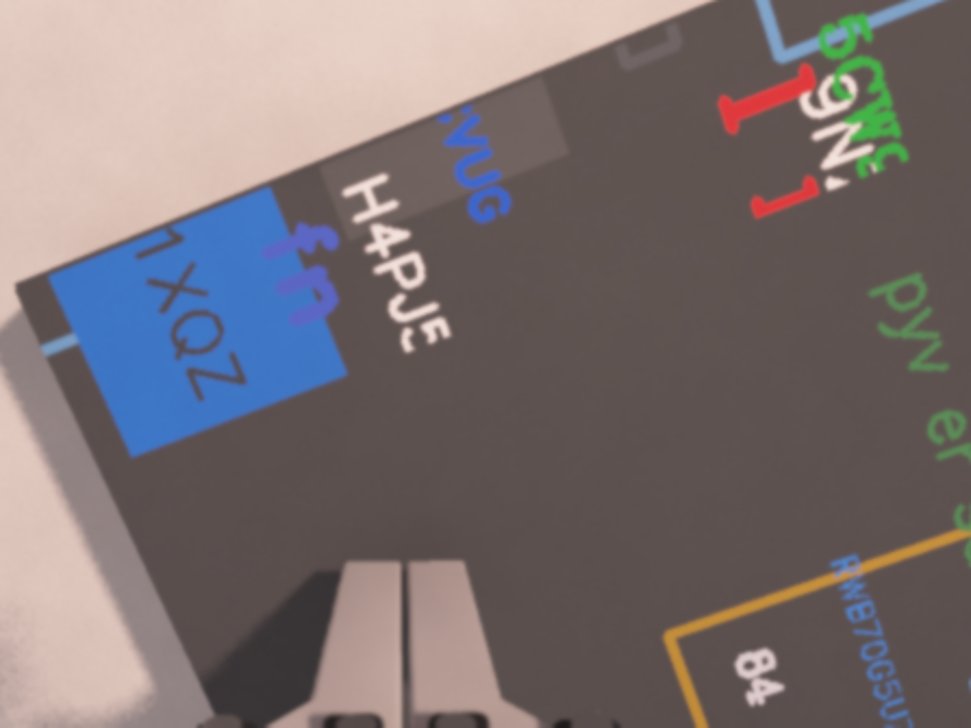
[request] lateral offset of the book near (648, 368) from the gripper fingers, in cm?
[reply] right: 4.0
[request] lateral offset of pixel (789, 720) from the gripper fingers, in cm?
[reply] right: 6.9
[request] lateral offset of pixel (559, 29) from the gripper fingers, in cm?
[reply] right: 2.8
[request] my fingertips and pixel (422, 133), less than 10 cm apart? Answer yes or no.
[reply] Yes.
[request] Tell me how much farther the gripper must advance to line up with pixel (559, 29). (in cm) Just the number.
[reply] 3.8
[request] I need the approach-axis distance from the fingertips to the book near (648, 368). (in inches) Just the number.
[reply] 0.4
